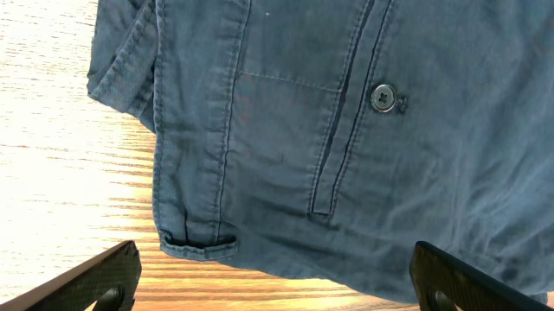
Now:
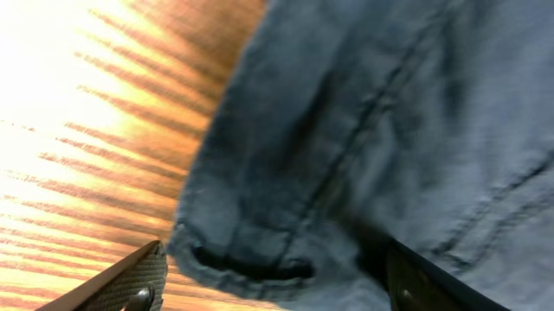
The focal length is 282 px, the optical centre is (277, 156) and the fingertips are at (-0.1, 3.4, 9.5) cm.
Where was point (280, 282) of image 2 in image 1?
[214, 247]
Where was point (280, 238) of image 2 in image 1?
[208, 226]
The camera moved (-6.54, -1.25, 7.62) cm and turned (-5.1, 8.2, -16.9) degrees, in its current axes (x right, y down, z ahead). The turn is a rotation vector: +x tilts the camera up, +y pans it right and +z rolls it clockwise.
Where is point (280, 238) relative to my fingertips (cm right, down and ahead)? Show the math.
Same point in image 1: (208, 226)
Lens distortion: small
With the camera's turn undone = (208, 226) rotated by (5.1, -8.2, 16.9) degrees = (151, 173)
Shift in x = 151 − 280 = -129 px
Pixels from centre = 151 − 277 = -126 px
Depth = (focal length × move right − pixels from centre × move ahead) / shift = (282 × (-6.54) − (-126) × 7.62) / (-129) = (-1844.28 − (-960.12)) / (-129) = -884.16 / (-129) = 6.9 cm
Right of the camera = (x − centre x) × depth / focal length = (280 − 277) × 6.9 / 282 = 0.1 cm
Down from the camera = (y − centre y) × depth / focal length = (238 − 156) × 6.9 / 282 = 2.0 cm
Offset = (right, down, depth) − fingertips = (0.1, 2.0, 6.9) − (-0.1, 3.4, 9.5) = (0.2, -1.4, -2.6) cm
Between the fingers? no
